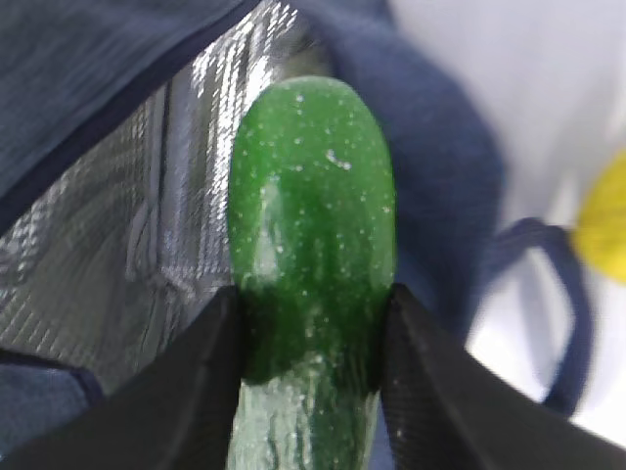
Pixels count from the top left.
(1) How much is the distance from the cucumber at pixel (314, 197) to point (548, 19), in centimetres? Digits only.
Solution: 17.4
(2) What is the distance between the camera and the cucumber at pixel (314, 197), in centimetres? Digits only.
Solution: 10.0
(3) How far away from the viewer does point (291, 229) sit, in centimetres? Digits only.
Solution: 10.1
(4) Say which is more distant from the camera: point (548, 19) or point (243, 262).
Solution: point (548, 19)
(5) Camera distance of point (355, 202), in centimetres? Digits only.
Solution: 10.2
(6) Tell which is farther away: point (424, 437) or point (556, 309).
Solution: point (556, 309)
